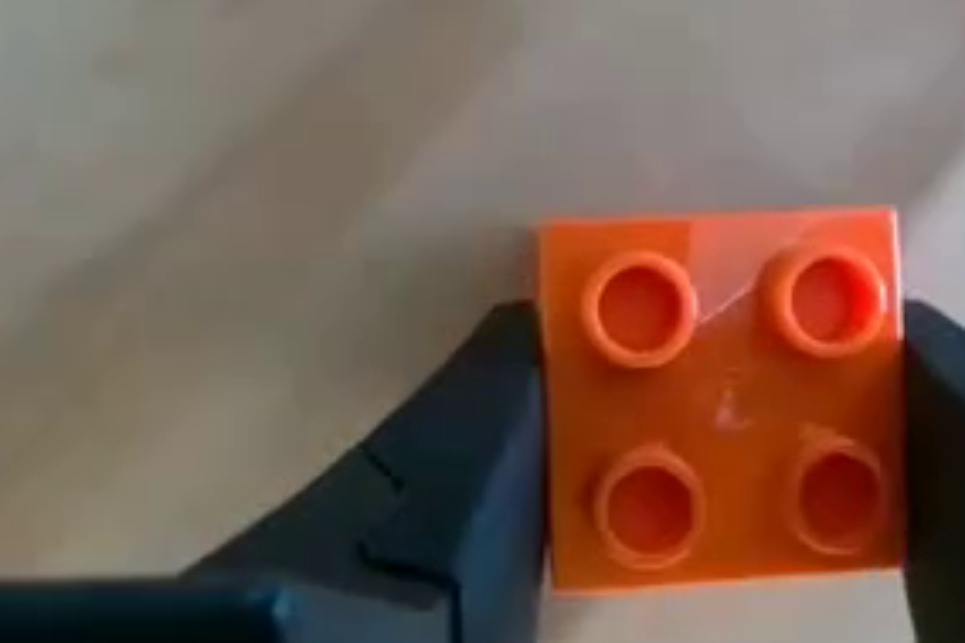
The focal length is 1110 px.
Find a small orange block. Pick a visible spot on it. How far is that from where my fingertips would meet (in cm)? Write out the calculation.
Where the fingertips would meet: at (711, 353), depth ≈ 10.9 cm
Small orange block: at (722, 314), depth ≈ 9.2 cm
Forward = object depth - fingertip depth = 9.2 - 10.9 = -1.7 cm
Right of the fingertips ≈ -0.1 cm
Down from the fingertips ≈ -0.6 cm
Total distance = √(forward² + right² + down²) = √((-1.7)² + (-0.1)² + (-0.6)²) = 1.8 cm
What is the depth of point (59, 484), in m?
0.101
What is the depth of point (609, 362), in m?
0.091
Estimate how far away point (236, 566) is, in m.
0.060
